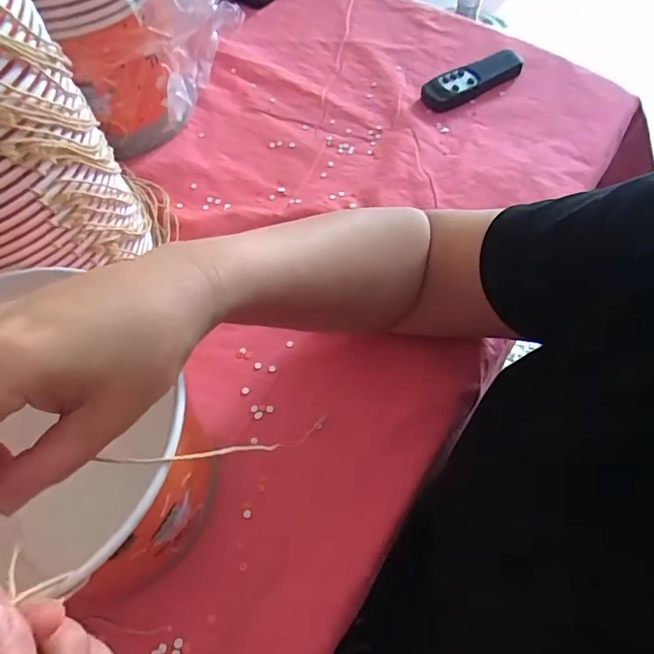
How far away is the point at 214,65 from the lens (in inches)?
22.71

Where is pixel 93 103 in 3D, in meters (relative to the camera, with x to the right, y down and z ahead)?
(-0.204, -0.195, 0.447)

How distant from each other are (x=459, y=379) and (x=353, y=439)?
0.091 m

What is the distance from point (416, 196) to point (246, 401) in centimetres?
23.6

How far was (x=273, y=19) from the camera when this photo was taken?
2.066 ft

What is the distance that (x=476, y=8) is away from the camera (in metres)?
1.244

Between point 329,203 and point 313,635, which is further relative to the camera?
point 329,203

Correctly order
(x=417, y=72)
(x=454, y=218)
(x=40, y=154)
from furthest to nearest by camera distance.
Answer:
(x=417, y=72), (x=454, y=218), (x=40, y=154)

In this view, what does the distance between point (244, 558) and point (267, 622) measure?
0.128 feet

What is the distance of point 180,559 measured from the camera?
0.320 meters

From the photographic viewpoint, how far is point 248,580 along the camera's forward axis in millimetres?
321

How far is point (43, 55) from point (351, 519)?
0.331 meters

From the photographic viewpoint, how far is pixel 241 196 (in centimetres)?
47.1

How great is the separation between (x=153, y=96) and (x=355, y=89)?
0.689 ft

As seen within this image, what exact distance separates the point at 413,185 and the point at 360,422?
22.6 cm

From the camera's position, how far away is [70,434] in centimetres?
19.1

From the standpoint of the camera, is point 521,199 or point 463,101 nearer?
point 521,199

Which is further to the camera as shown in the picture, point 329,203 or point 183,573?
point 329,203

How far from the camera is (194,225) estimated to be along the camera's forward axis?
0.457 meters

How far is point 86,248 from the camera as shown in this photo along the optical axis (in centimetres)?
34.7

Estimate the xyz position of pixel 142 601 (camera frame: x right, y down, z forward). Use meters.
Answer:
(-0.111, 0.165, 0.308)

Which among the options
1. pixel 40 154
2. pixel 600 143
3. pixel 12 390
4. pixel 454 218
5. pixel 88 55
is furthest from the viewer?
pixel 600 143

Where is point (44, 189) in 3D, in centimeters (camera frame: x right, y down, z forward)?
(-16.6, -8.1, 30.1)
